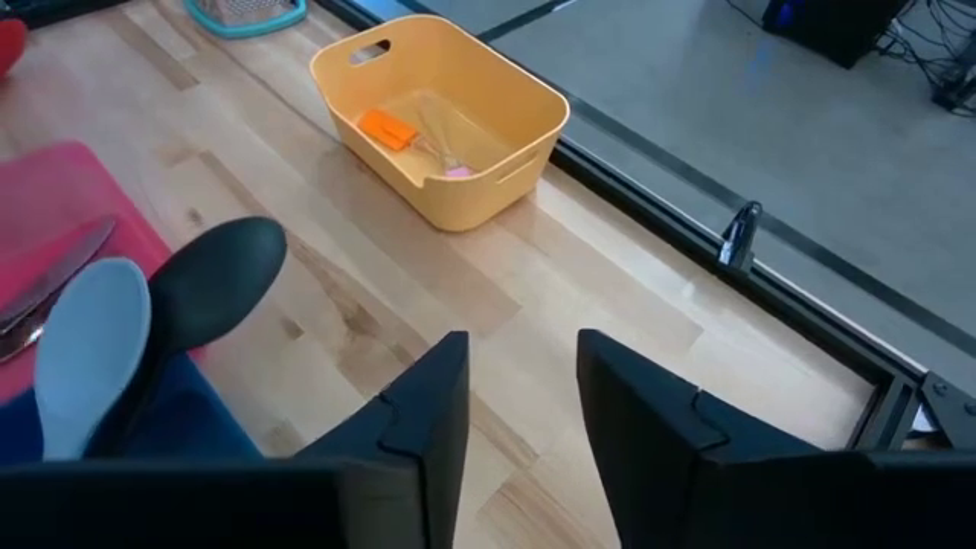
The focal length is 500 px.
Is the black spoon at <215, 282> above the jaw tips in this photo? yes
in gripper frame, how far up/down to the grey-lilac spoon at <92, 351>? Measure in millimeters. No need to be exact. 71 down
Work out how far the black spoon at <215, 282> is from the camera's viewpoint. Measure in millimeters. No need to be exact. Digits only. 282
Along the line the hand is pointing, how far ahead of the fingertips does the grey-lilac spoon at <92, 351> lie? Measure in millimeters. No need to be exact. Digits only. 128
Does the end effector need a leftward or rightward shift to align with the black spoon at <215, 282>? left
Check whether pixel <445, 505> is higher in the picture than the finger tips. no
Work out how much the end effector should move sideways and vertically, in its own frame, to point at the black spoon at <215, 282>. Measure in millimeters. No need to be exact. 165 left, then 48 down
